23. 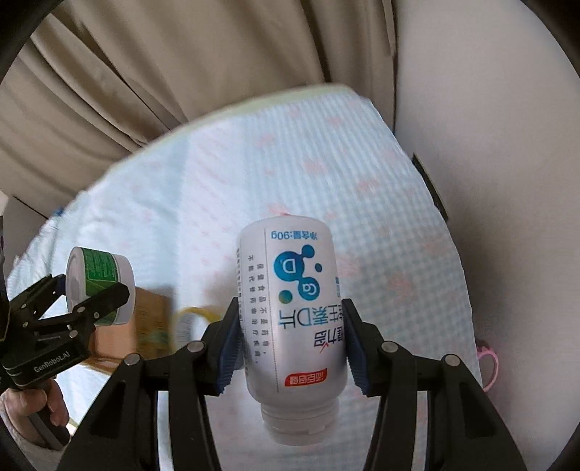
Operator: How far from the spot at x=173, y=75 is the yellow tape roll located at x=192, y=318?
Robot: Around 688 mm
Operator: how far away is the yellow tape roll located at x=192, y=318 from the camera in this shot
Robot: Around 353 mm
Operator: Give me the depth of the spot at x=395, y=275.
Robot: Around 307 mm
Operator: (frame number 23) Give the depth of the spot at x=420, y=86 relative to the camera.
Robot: Around 409 mm
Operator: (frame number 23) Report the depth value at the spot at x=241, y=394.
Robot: Around 286 mm
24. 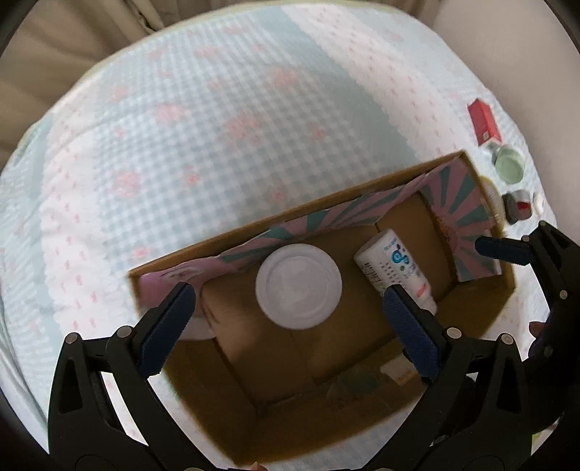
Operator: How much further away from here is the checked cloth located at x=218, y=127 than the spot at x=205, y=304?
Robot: Around 44 mm
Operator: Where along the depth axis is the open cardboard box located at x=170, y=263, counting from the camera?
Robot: Around 118 mm
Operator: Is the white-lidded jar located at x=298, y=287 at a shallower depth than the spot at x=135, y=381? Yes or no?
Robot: No
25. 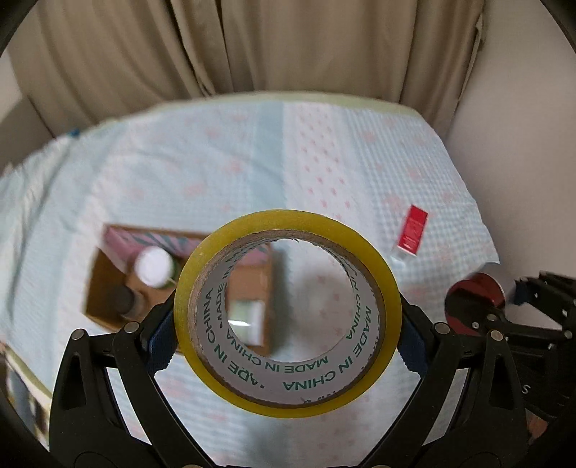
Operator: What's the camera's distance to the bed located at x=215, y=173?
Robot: Around 448 mm
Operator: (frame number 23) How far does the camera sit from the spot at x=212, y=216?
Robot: Around 425 mm
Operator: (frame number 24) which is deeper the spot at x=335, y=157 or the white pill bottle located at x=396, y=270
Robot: The spot at x=335, y=157
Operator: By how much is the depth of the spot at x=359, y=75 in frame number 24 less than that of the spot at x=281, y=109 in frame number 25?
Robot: 312 mm
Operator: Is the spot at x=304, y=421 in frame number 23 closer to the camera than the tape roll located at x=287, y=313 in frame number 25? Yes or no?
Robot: Yes
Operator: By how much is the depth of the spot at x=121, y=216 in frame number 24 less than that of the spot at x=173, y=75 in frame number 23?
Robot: 271 mm
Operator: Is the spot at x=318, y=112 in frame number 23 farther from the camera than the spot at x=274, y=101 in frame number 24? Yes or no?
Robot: Yes
